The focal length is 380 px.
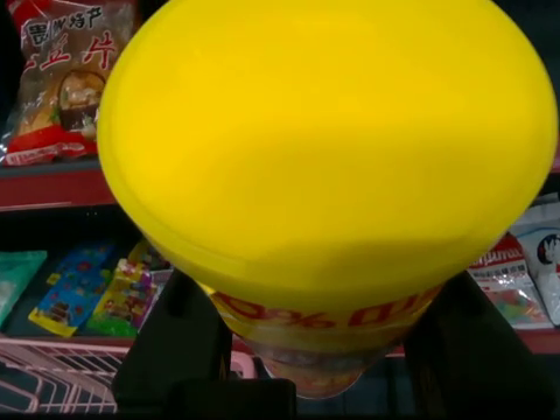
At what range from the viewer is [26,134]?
438 millimetres

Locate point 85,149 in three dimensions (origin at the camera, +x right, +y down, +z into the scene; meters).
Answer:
(-0.215, -0.066, 0.424)

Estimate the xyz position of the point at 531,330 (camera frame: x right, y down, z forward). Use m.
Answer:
(0.421, 0.202, 0.625)

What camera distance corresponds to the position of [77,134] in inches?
16.44

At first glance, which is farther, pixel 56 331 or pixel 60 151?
pixel 56 331

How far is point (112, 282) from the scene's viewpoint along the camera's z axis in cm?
78.0

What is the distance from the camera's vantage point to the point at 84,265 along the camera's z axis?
0.82 meters

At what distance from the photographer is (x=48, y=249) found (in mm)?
891

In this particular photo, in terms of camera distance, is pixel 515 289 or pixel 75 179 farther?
pixel 515 289

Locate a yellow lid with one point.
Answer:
(330, 152)

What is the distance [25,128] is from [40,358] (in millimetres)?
329

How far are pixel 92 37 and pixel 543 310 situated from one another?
2.594ft

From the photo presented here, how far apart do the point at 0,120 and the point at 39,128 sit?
0.16 metres

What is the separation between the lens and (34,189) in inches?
16.95

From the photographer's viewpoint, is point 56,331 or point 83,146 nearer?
point 83,146

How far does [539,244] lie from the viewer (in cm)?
68.1

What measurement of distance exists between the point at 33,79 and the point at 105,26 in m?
0.11

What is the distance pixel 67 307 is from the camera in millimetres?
756
